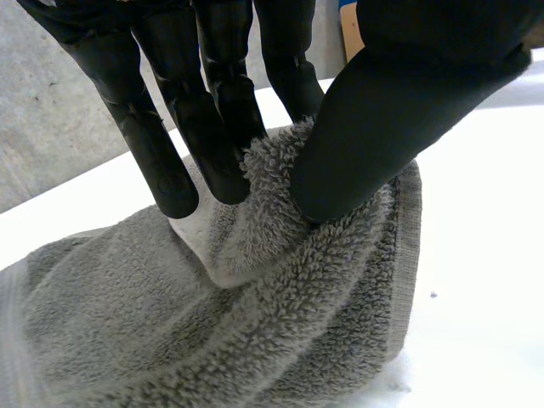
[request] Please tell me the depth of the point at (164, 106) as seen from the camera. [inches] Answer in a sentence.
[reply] I'd say 30.7 inches.
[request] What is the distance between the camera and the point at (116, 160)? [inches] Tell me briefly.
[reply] About 27.6 inches.
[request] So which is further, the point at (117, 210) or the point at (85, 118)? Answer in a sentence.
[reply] I think the point at (85, 118).
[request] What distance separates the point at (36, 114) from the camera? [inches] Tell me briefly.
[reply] 23.4 inches or so.
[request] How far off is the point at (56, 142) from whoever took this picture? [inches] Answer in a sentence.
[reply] The camera is 24.6 inches from the point at (56, 142).
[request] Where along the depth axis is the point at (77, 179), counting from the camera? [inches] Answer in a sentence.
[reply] Its depth is about 25.3 inches.
